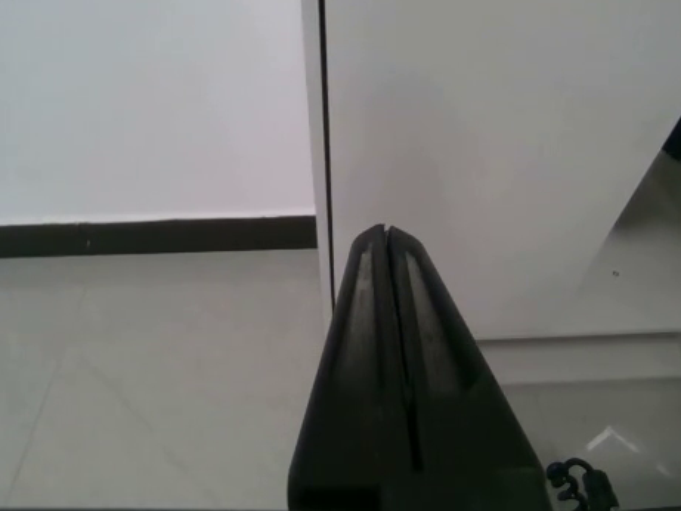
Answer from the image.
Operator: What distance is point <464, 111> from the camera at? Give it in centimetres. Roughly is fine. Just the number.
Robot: 28
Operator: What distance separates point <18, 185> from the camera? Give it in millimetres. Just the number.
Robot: 597
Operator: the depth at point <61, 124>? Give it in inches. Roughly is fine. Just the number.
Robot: 21
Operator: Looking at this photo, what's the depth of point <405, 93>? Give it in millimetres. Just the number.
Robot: 267
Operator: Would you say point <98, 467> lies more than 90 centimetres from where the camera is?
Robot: No
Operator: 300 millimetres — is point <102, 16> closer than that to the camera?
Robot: No
